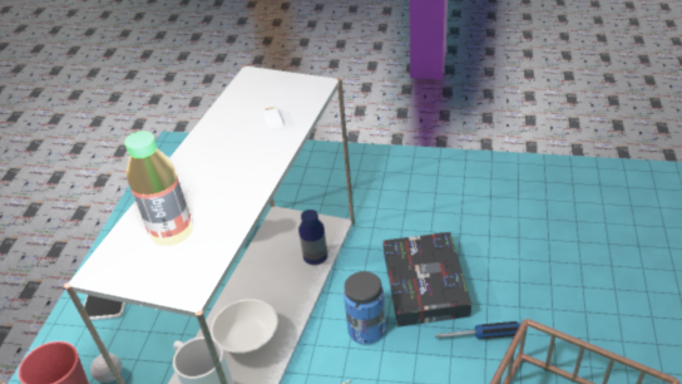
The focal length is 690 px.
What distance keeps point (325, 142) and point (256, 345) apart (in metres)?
0.56

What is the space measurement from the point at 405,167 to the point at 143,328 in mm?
606

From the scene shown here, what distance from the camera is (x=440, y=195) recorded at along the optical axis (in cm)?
138.3

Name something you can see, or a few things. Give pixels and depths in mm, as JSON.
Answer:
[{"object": "bowl", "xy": [243, 325], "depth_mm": 1159}, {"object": "screwdriver", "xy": [488, 330], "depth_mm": 1095}]

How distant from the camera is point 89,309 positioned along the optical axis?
4.017 ft

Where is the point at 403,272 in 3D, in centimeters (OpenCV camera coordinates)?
(10.8, 14.1, 118.8)

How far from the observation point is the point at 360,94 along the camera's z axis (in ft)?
9.14

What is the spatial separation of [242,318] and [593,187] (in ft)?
2.44

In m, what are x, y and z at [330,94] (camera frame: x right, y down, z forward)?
(-0.015, -0.153, 1.093)

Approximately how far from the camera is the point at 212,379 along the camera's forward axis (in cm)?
99.0

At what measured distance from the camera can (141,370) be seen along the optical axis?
44.45 inches

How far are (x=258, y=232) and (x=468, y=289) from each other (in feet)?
1.35

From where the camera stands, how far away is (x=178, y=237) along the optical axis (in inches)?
33.98

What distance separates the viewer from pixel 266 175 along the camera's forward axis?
37.62 inches

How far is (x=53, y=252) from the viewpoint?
2243 millimetres
